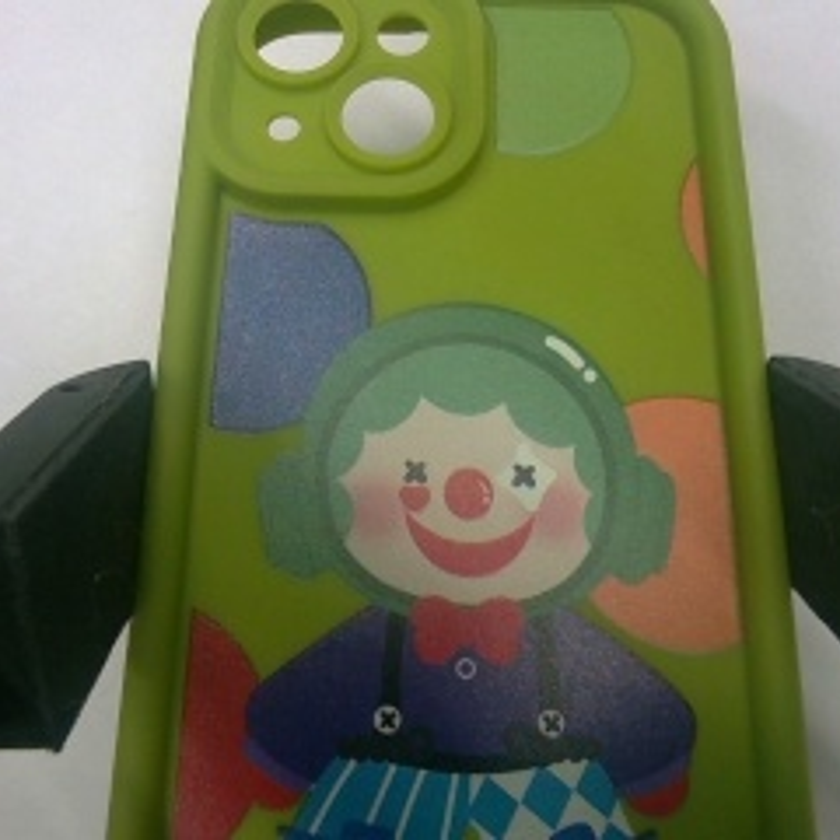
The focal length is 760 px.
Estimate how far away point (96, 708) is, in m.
0.116
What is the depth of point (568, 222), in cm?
9.0
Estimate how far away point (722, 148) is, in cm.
9.1
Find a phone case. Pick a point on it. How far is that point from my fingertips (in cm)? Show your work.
Where the fingertips would meet: pixel (461, 464), depth ≈ 11.2 cm
Phone case: pixel (460, 638), depth ≈ 7.7 cm
Forward = object depth − fingertip depth = 7.7 − 11.2 = -3.5 cm
Right of the fingertips ≈ -0.3 cm
Down from the fingertips ≈ 1.6 cm
Straight-line distance = √(forward² + right² + down²) = √((-3.5)² + (-0.3)² + 1.6²) = 3.9 cm
